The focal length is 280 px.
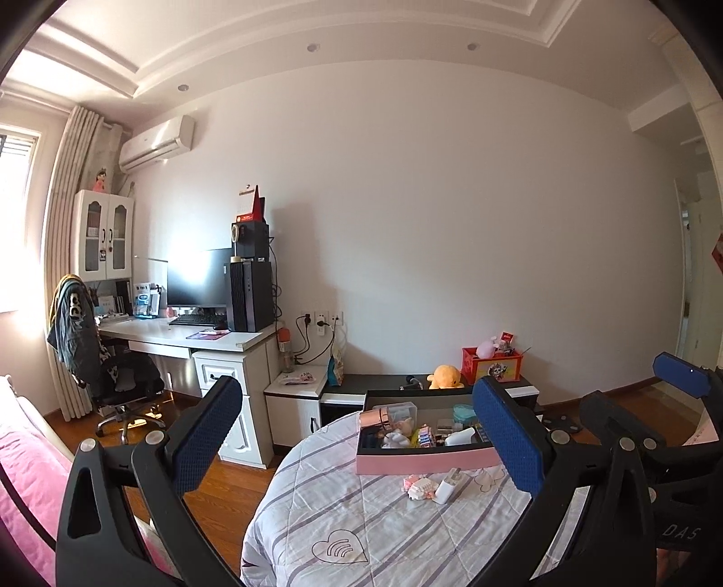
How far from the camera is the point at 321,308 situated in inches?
65.22

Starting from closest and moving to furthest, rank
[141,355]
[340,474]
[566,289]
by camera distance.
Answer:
[340,474] < [141,355] < [566,289]

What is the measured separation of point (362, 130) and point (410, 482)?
1.81m

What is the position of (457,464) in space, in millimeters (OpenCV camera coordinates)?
(173, 284, 388)

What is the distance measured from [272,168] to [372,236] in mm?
806

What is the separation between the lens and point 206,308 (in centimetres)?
164.3

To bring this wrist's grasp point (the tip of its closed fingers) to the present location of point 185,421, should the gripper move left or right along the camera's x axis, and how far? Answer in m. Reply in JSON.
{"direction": "left", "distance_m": 0.054}

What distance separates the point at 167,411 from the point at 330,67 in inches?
114.25

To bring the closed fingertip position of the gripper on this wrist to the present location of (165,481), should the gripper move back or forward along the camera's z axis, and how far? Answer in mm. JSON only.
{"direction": "back", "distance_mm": 85}

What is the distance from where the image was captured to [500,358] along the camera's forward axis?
1.38 metres

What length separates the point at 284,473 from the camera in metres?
0.40

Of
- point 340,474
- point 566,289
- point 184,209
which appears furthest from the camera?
point 184,209

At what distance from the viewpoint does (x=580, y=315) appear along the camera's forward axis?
4.905 ft

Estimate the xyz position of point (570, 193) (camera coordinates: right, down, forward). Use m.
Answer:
(1.540, -0.739, 1.437)

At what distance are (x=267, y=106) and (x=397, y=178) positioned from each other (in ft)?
3.62

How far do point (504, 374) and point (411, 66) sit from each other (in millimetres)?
2158

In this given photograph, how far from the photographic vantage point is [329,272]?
1.64 meters

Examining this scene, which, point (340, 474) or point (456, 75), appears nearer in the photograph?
point (340, 474)

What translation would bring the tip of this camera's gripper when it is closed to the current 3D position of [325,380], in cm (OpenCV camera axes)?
(-16.1, 42.4, 135.5)

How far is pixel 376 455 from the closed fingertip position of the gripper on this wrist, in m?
0.35

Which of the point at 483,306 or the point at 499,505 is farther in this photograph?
the point at 483,306

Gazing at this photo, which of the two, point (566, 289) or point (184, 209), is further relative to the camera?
point (184, 209)

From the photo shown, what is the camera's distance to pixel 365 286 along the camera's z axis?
1622 millimetres

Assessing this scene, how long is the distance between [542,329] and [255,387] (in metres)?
1.76

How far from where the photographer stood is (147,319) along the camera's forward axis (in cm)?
169.2

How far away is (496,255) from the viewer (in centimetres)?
153.6

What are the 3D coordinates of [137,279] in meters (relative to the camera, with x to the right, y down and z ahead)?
(-1.839, -0.148, 1.824)
